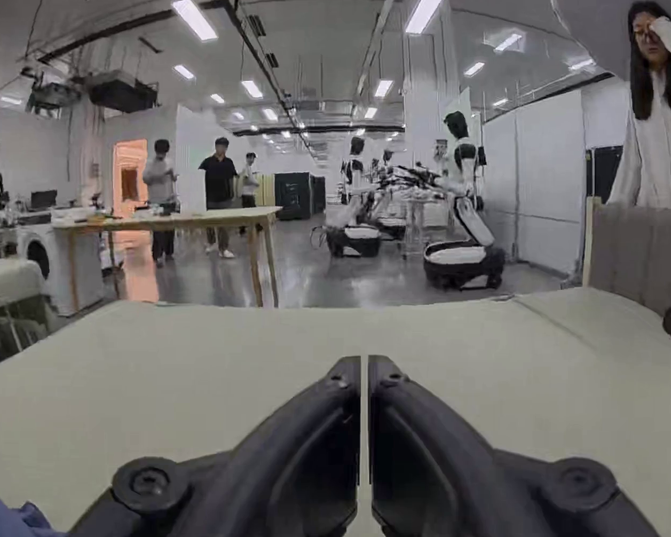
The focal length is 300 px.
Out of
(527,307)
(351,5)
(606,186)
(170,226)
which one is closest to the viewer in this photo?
(527,307)

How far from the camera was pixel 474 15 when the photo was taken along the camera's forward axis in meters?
4.738

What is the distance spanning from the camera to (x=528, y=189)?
108.54 inches

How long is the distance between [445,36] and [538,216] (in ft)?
15.461

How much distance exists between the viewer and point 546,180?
244.7 cm

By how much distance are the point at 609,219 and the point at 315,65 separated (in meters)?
8.863

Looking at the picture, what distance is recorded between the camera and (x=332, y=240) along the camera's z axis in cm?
382.3

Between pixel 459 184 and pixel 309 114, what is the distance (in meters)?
7.018

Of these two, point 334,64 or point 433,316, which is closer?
point 433,316

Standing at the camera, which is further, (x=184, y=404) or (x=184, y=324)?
(x=184, y=324)

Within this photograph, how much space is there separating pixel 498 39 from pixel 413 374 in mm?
8353

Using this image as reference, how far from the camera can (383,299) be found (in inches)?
97.18

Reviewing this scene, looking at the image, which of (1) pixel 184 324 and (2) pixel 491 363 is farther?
(1) pixel 184 324

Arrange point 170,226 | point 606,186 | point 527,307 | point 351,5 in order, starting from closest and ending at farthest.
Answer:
point 527,307
point 170,226
point 606,186
point 351,5

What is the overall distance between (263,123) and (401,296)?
23.717ft

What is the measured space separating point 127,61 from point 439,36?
7283mm

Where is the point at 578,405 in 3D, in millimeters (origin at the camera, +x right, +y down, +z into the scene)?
(447, 283, 417)

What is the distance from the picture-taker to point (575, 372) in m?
0.515

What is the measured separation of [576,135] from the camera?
1909mm

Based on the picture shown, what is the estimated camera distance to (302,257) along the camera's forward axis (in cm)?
412.5

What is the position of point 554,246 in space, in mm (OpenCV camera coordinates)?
(2142, -149, 2457)

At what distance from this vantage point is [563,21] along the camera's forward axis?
802mm

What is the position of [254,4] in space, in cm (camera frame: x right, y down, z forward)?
(-191.6, -554.0, 467.7)
